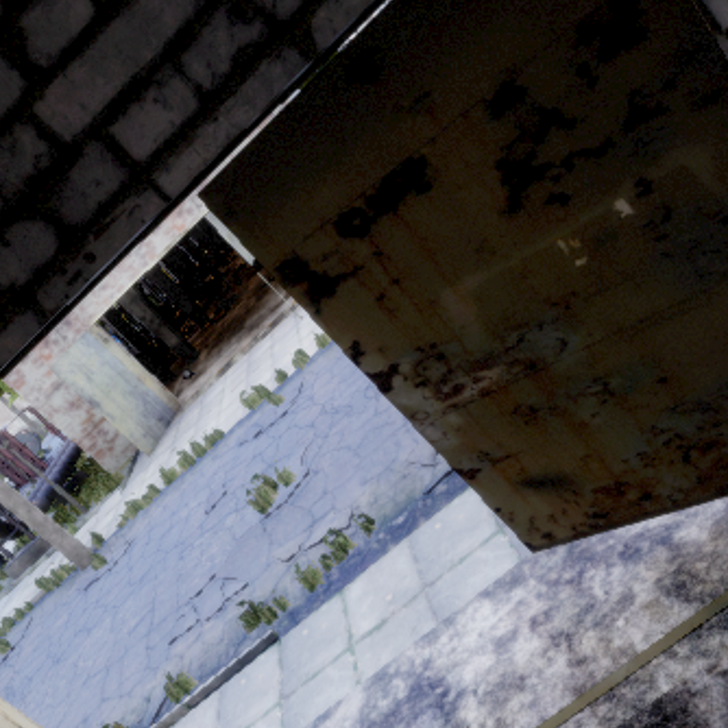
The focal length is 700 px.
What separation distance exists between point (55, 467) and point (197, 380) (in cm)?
610

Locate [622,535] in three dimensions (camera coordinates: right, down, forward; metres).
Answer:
(2.05, 1.38, 5.70)

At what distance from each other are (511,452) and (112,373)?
1809 cm

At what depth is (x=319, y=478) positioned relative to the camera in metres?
11.0

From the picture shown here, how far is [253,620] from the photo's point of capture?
882 cm

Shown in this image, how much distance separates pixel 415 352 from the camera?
4.91m

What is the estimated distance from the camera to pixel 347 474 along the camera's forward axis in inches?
409

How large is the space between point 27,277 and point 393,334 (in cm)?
252

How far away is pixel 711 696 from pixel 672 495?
1.44m

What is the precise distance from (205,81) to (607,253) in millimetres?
2462

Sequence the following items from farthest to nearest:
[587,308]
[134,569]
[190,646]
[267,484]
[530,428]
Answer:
[134,569], [267,484], [190,646], [530,428], [587,308]

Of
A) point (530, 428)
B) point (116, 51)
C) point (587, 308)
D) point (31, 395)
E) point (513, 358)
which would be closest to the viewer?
point (116, 51)

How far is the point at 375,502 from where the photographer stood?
30.0 feet

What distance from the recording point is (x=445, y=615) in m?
6.59

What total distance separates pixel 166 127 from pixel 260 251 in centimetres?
186

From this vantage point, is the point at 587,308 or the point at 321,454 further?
the point at 321,454

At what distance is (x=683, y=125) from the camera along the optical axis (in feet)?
12.0

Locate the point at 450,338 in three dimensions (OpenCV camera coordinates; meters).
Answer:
(0.57, -0.16, 4.77)

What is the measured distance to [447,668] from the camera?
5854 mm

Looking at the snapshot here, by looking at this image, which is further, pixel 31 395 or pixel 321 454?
pixel 31 395

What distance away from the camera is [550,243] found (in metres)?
4.19

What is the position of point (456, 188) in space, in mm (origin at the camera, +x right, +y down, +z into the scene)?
(524, -1012, 4138)

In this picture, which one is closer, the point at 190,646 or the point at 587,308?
the point at 587,308
